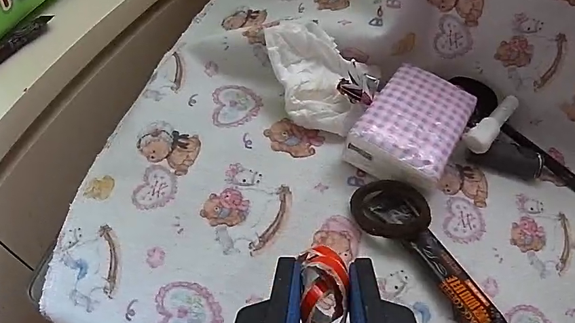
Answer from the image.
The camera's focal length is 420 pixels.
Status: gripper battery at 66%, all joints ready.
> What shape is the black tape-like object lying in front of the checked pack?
It is a round ring with a hole in the middle.
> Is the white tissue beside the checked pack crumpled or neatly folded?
Crumpled
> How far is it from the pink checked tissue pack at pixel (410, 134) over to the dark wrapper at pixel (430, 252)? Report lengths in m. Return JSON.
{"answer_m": 0.062}
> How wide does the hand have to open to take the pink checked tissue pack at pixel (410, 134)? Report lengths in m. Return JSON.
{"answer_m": 0.052}
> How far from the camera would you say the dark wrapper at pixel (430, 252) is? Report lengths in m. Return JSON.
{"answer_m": 0.199}
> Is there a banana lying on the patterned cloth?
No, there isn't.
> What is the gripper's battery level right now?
The gripper's battery is at 66%.
